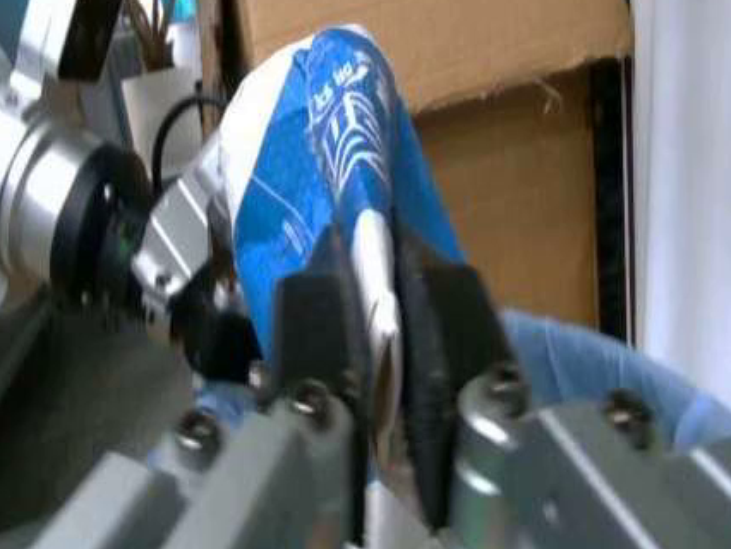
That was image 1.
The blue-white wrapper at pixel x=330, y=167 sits 14 cm from the camera.
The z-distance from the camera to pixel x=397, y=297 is 12 cm.
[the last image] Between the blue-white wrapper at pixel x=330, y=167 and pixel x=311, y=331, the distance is 5 cm.
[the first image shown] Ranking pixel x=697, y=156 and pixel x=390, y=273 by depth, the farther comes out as pixel x=697, y=156.
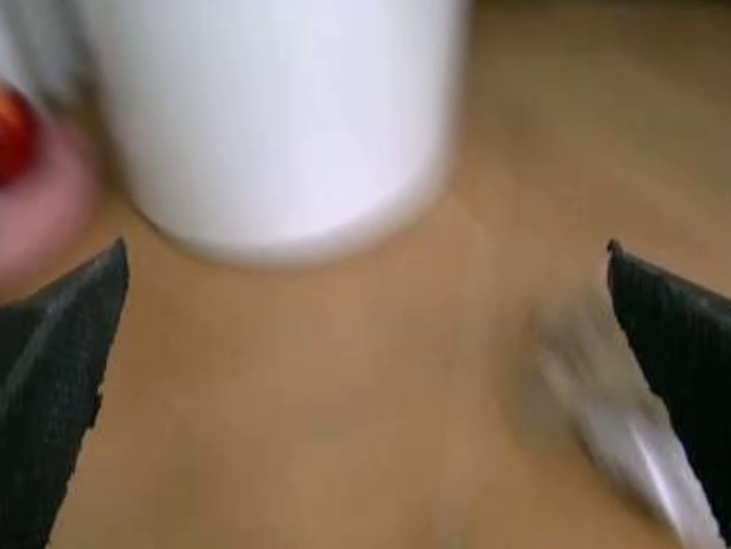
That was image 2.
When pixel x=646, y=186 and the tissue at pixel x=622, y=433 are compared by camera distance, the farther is pixel x=646, y=186.
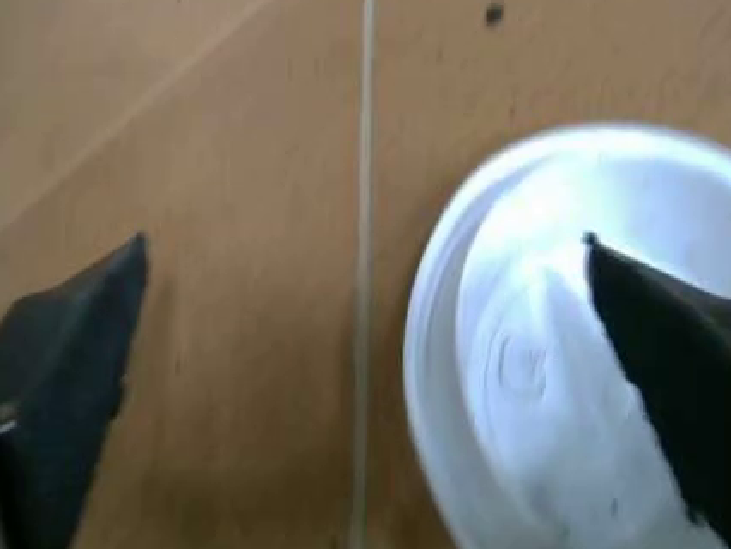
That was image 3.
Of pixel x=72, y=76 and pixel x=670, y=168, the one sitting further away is pixel x=72, y=76.
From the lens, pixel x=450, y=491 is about 13 cm away.
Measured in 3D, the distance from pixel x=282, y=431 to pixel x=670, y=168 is 11 cm.
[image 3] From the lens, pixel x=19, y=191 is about 18 cm away.
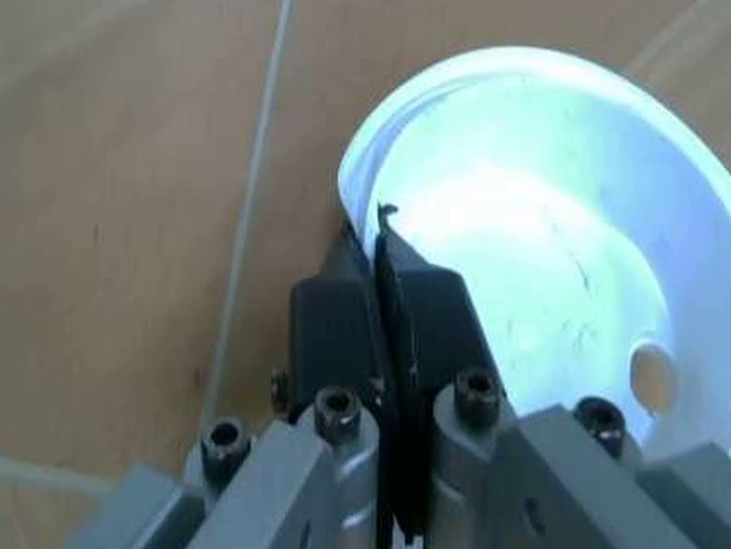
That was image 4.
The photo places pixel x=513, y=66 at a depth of 17 cm.
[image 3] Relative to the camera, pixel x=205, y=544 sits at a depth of 14 cm.
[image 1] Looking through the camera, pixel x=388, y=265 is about 12 cm away.
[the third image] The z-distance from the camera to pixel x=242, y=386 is 15 cm.
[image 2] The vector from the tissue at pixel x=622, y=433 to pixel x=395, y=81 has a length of 25 cm.
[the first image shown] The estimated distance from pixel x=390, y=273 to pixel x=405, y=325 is 1 cm.
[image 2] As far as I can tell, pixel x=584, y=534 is 32 cm from the camera.
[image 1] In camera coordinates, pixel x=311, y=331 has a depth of 10 cm.
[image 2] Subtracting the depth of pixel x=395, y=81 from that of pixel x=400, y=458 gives -10 cm.
